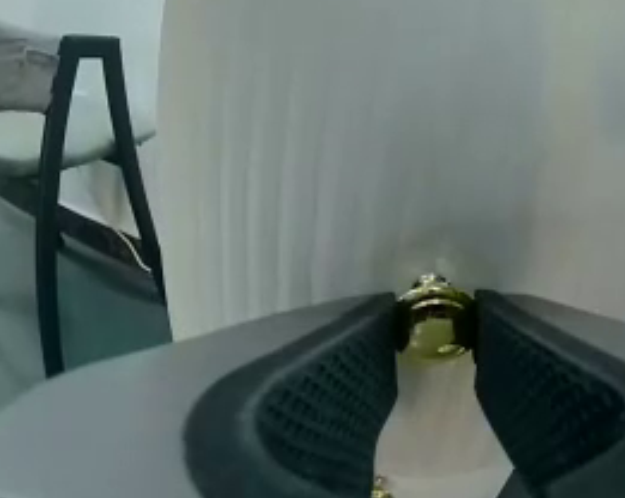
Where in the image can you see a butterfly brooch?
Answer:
no butterfly brooch visible
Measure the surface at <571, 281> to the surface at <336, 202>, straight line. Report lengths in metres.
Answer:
0.085 m
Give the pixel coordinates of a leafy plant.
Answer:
no leafy plant in this image
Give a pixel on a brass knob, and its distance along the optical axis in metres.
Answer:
<432, 319>, 0.107 m
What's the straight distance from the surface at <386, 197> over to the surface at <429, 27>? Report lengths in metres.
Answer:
0.053 m
